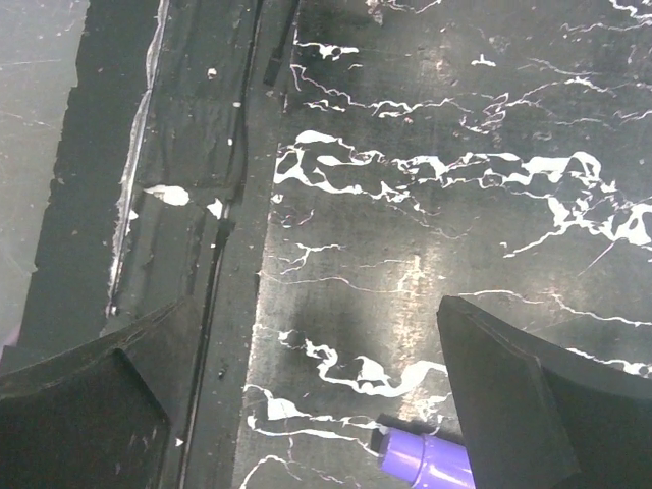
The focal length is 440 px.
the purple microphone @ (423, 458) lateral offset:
right 0.058 m
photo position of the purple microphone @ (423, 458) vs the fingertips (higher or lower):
lower
